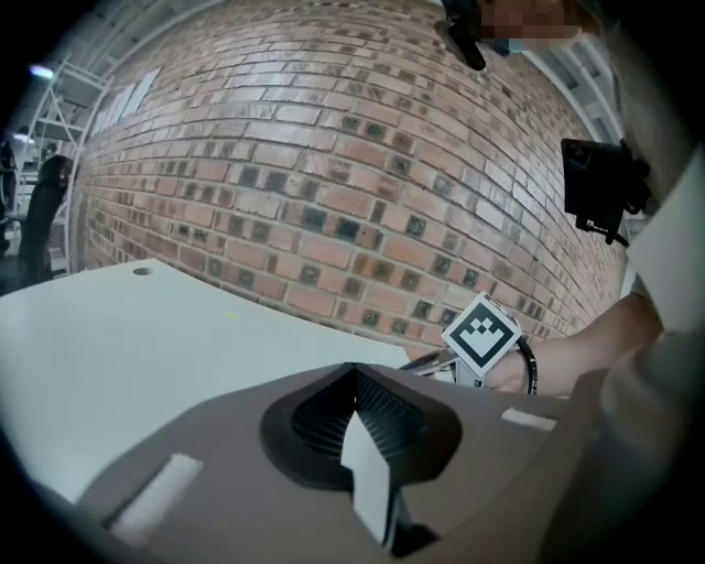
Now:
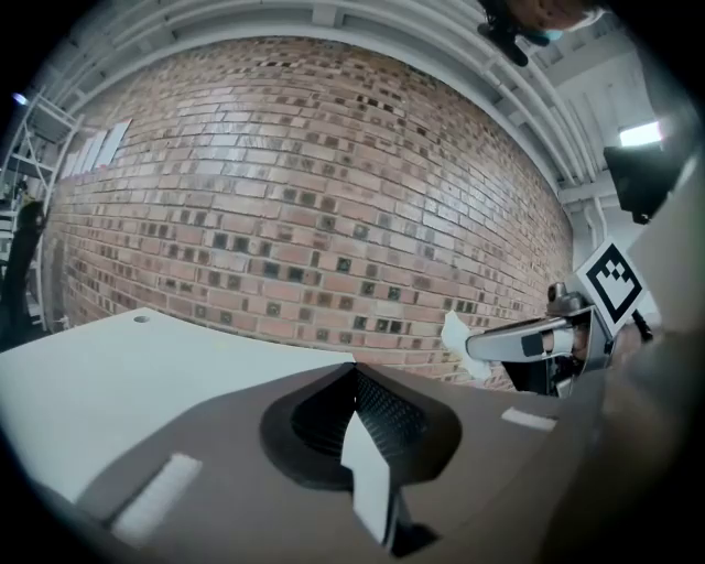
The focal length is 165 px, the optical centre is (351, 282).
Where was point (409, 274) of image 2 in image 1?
[491, 256]
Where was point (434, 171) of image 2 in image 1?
[523, 138]
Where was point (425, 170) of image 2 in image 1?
[514, 134]
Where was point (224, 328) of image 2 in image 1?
[241, 292]
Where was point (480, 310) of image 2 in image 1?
[546, 317]
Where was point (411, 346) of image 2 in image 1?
hidden
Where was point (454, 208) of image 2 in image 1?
[542, 188]
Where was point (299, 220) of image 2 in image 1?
[360, 157]
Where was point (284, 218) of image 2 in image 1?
[340, 152]
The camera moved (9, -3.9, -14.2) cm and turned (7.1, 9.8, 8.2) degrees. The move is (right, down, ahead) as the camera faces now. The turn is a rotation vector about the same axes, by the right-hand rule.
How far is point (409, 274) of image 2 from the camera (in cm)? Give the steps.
In image 1: (491, 256)
Lens distortion: too large to triangulate
Estimated depth ≈ 57.4 cm
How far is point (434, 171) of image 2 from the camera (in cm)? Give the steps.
In image 1: (523, 138)
Lens distortion: too large to triangulate
Estimated depth ≈ 57.0 cm
